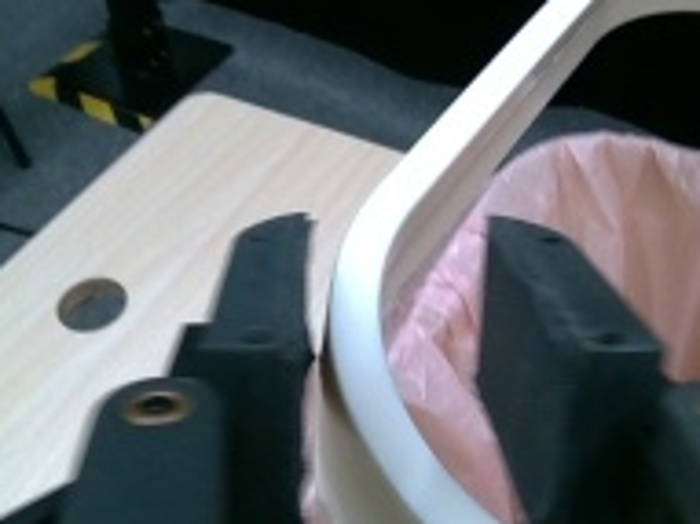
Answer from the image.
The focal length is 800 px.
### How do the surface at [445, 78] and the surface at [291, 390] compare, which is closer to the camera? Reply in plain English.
Going with the surface at [291, 390].

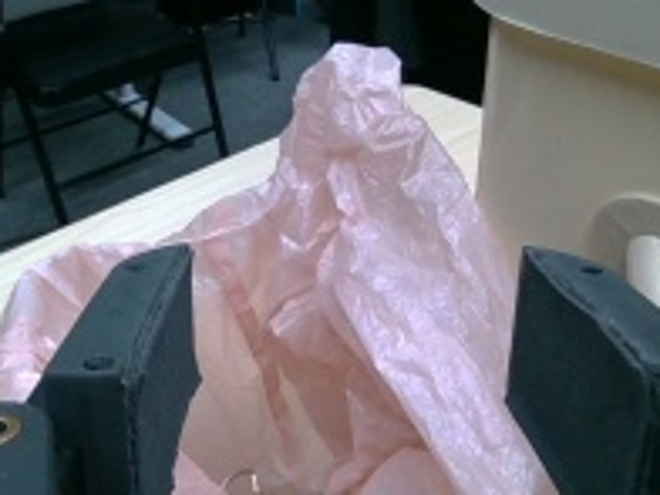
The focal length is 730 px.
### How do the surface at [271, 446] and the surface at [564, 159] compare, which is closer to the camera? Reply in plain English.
Going with the surface at [564, 159].

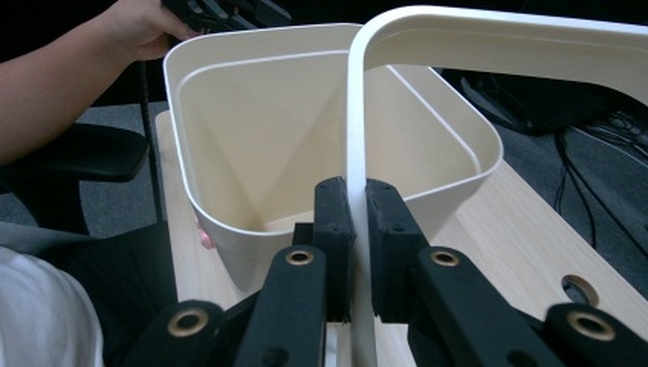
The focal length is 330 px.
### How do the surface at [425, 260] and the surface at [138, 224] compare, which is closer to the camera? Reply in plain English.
Going with the surface at [425, 260].

